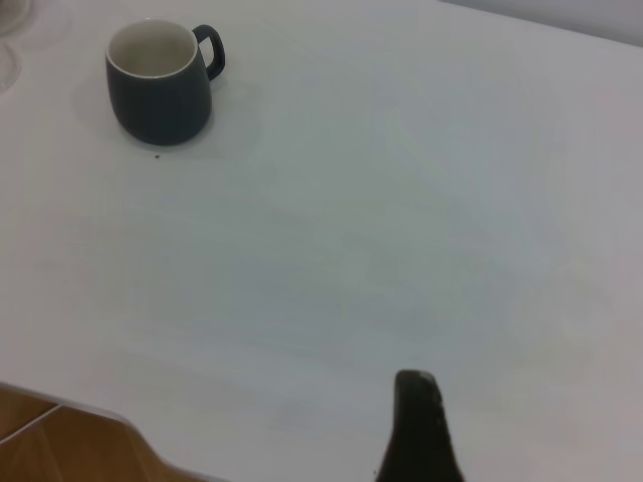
Range to the cup seen at (159, 77)? No need to be exact.
Along the camera's viewing axis, the cup seen at (159, 77) is 53cm out.
Does the cup seen at (159, 77) fit in 20cm of space side to side? True or false?
True.
